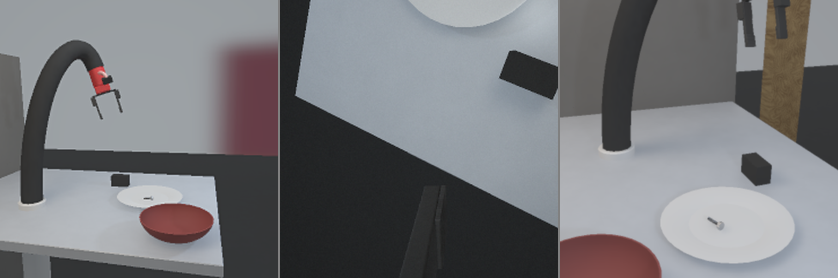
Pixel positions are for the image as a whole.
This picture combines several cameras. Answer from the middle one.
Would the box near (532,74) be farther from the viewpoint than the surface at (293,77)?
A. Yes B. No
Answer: B.
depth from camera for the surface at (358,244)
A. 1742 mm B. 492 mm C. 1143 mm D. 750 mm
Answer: A.
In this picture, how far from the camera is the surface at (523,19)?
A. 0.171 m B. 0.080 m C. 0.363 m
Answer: C.
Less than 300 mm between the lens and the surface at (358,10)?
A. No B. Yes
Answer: A.
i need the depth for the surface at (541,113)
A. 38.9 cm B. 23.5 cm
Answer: A.
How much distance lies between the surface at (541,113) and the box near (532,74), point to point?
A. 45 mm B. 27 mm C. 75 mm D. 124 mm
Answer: C.
